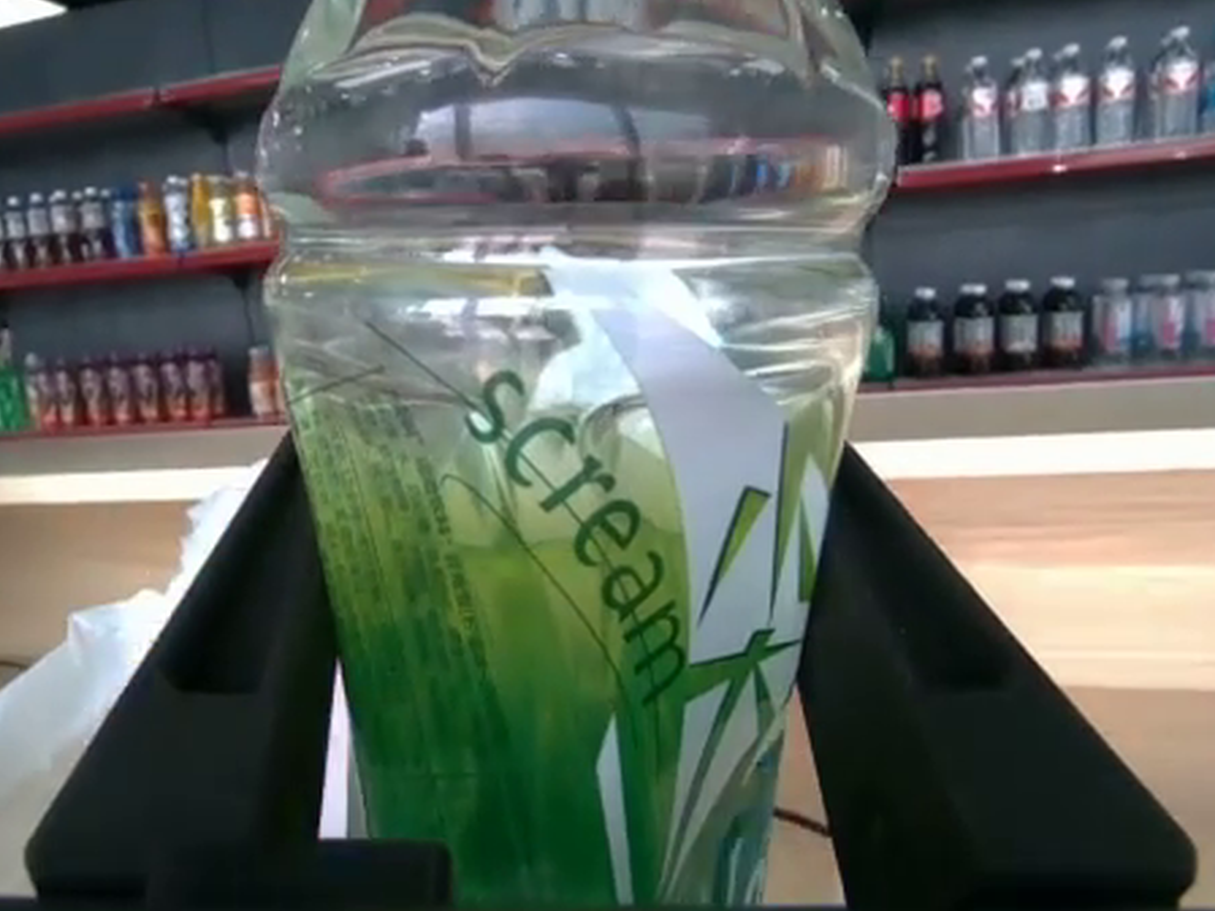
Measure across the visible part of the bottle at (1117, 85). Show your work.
True size ≈ 19.8 cm
Edge pixels: (1117, 36), (1117, 145)
Apparent size = 145 - 36 = 109 px
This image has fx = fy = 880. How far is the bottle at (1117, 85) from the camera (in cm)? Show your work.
Distance = focal length × true size / apparent size = 880 × 19.8 / 109 = 159.9 cm
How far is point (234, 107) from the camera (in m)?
2.11
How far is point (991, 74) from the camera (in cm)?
176.1
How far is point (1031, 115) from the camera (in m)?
1.70
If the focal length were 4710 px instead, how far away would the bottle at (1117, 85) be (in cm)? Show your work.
Distance = focal length × true size / apparent size = 4710 × 19.8 / 109 = 855.6 cm
